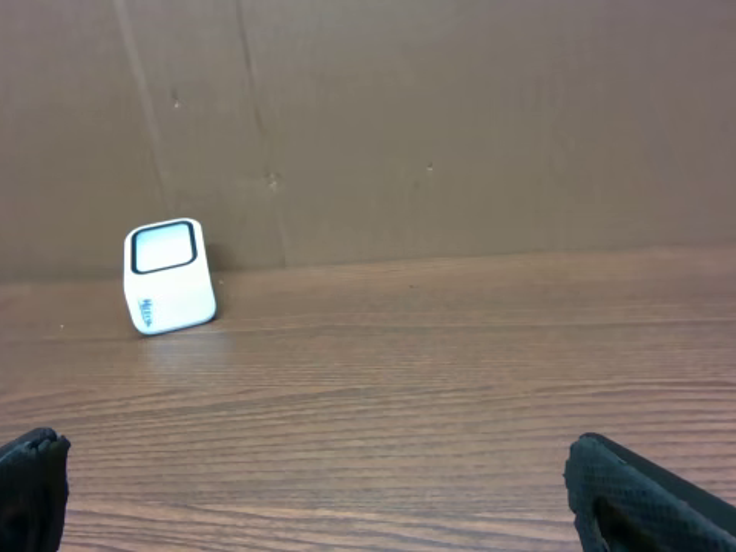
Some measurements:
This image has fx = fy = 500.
Operator: Depth of the surface at <14, 72> from the viewer? Report lengths in cm.
Robot: 58.2 cm.
Operator: Depth of the surface at <436, 385> from the viewer? Report lengths in cm.
Robot: 40.5 cm.
Operator: Depth of the surface at <721, 77> from the viewer? Report lengths in cm.
Robot: 52.2 cm.
Operator: Depth of the surface at <707, 350> from the viewer? Report lengths in cm.
Robot: 41.5 cm.
Operator: Depth of the surface at <620, 190> from the viewer? Report lengths in cm.
Robot: 57.7 cm.
Operator: Depth of the surface at <558, 187> from the viewer? Report lengths in cm.
Robot: 58.2 cm.
